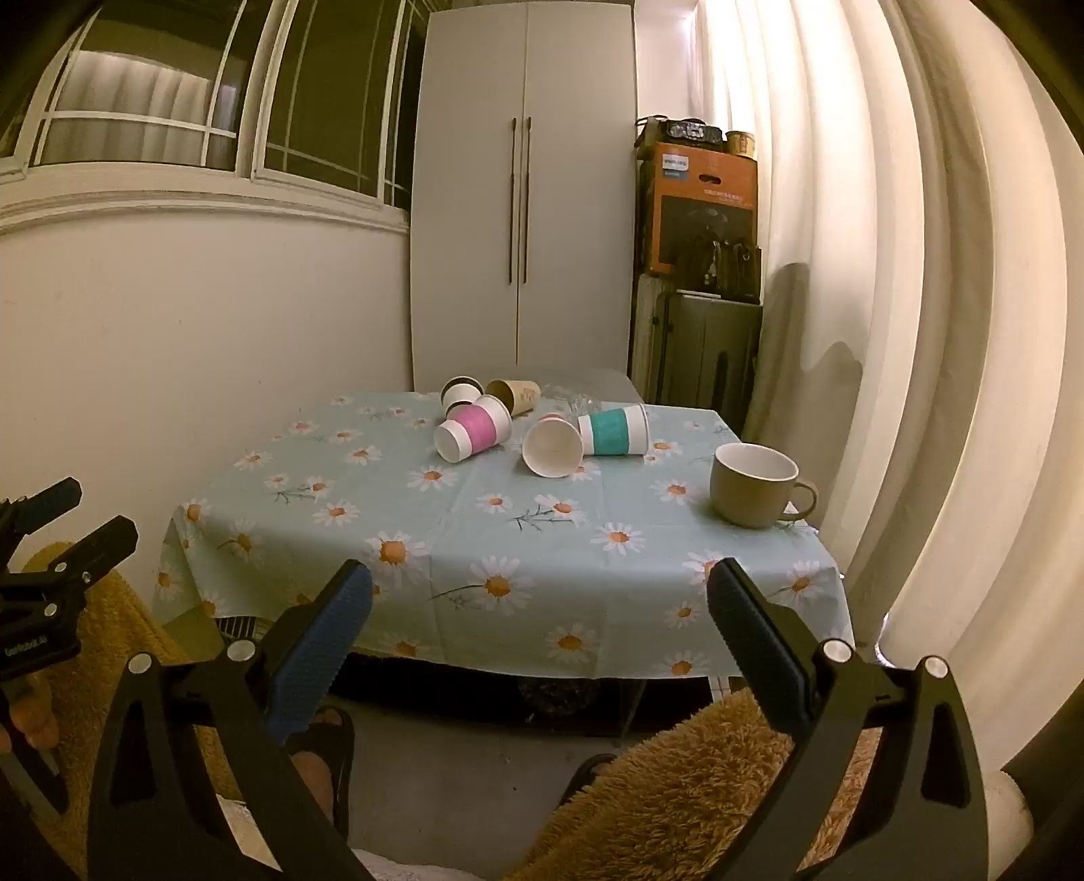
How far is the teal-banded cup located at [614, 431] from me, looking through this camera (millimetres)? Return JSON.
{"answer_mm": 544}
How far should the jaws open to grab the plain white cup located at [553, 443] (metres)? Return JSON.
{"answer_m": 0.07}
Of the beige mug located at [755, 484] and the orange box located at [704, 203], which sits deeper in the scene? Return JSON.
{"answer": "orange box"}
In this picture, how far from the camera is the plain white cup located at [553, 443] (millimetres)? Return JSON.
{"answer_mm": 505}
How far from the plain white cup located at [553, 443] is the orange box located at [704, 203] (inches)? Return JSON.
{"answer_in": 51}
